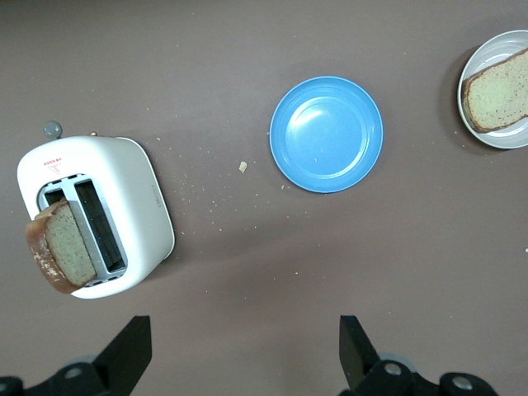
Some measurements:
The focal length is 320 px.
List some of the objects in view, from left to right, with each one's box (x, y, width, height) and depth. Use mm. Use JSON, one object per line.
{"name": "white toaster", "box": [17, 136, 158, 163], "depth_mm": 419}
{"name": "bread slice", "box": [26, 200, 71, 94], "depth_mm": 372}
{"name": "blue plate", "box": [270, 77, 113, 116], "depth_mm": 567}
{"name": "white plate", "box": [457, 30, 71, 118], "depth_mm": 555}
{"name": "bread slice", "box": [462, 49, 66, 84], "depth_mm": 552}

